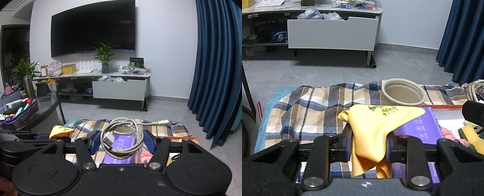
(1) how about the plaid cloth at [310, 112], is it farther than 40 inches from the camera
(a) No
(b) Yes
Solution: a
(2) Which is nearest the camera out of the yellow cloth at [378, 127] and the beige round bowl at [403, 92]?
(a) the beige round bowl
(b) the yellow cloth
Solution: b
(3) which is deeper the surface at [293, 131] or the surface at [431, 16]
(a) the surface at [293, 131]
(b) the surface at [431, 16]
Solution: b
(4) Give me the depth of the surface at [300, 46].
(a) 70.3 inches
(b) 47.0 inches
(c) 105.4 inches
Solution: b
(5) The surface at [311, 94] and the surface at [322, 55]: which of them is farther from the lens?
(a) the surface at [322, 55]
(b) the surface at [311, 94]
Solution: a
